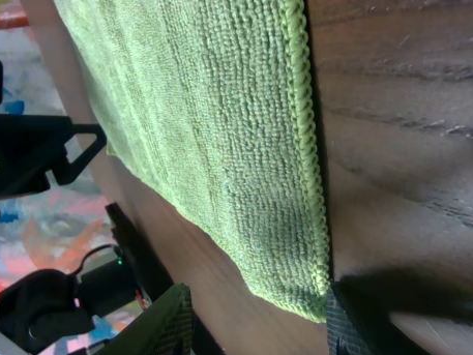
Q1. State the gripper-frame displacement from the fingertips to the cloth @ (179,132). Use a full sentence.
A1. My fingers reach the cloth @ (179,132) once I move 35 millimeters to the left, 30 millimeters up and 72 millimeters forward.

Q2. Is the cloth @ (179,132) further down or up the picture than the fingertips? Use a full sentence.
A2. The cloth @ (179,132) is further up in the picture.

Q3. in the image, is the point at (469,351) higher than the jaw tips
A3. No.

